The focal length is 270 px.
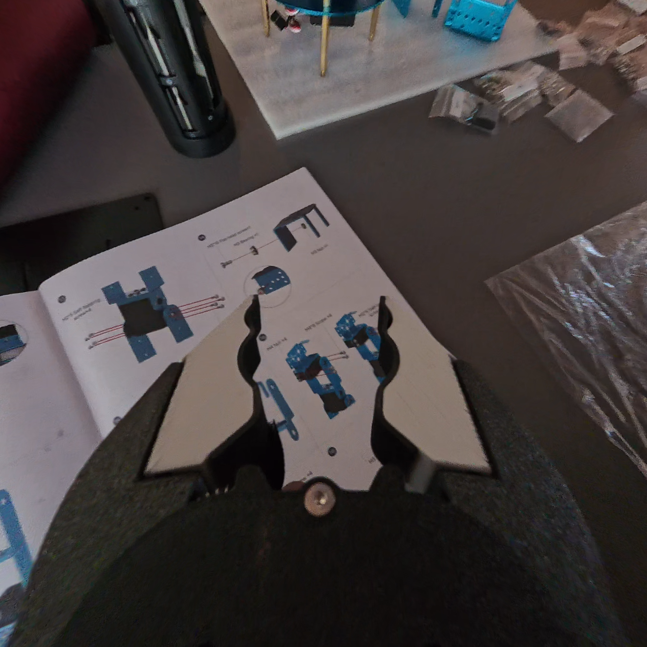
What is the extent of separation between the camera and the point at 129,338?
0.567 ft

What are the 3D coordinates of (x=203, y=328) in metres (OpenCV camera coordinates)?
(-0.080, 0.003, 0.180)

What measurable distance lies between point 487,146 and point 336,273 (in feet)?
0.609

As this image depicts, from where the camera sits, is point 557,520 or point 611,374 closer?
point 557,520

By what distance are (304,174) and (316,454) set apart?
0.209 meters

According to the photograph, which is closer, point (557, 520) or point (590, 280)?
point (557, 520)

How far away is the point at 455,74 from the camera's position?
0.258 meters

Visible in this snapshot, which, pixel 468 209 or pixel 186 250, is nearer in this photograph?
pixel 186 250

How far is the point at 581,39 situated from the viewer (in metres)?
0.285

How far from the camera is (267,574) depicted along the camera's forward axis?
0.042 m

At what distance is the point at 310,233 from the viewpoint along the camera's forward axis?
208mm

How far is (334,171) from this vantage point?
225mm

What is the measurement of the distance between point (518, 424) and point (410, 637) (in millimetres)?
53

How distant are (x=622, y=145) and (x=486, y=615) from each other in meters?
0.386

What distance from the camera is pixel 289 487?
0.521 feet

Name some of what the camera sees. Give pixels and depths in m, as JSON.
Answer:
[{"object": "open instruction booklet", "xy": [196, 280], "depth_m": 0.190}]

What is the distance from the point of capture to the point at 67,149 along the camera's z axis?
21.5cm

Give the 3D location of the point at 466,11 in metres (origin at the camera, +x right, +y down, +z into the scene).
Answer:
(0.135, -0.296, 0.258)
